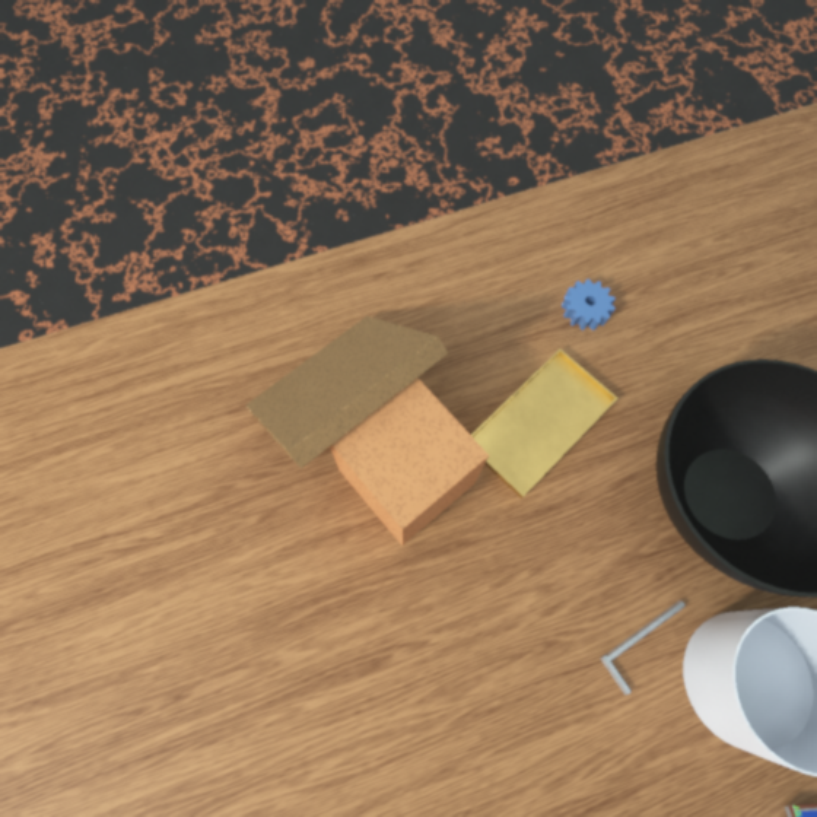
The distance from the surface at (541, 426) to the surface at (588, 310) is 12.2 cm.
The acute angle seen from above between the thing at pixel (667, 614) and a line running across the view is 32 degrees.
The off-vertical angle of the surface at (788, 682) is 90 degrees.
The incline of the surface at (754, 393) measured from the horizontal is 63 degrees.
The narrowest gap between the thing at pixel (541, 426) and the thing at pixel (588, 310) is 3.4 cm.
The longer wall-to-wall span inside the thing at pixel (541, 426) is 12.5 cm.
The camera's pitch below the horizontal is 70 degrees.
